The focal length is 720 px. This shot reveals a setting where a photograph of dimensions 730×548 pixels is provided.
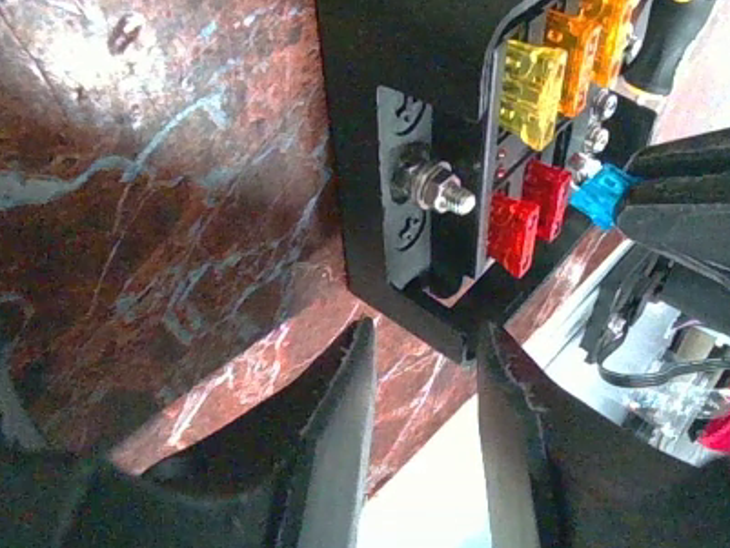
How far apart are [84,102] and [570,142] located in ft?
0.321

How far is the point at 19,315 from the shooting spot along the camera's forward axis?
10.0 cm

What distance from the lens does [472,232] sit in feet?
0.450

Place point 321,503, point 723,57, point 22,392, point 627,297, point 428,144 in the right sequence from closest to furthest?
point 321,503 → point 22,392 → point 428,144 → point 723,57 → point 627,297

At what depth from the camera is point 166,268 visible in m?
0.117

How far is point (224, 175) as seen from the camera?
0.117 metres

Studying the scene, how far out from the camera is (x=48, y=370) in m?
0.109

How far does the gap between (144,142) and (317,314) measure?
0.069 meters

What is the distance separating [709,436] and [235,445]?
3.125 feet

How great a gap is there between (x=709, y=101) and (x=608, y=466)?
0.376m

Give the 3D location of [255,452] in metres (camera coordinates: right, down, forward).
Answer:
(-0.012, 0.020, 0.083)

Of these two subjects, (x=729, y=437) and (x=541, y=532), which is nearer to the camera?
(x=541, y=532)

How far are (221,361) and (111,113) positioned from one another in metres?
0.060

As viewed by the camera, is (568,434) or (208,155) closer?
(568,434)

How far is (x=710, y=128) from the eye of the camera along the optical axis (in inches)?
16.81

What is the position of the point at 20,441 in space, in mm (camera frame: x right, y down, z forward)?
(-43, 21, 94)

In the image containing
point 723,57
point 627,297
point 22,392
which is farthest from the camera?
point 627,297

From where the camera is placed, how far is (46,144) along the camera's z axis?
9.0cm

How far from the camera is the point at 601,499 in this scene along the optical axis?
0.041 meters

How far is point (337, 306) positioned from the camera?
16.6 cm

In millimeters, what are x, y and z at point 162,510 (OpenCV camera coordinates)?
(-12, 14, 45)

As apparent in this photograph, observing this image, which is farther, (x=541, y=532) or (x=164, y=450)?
(x=164, y=450)
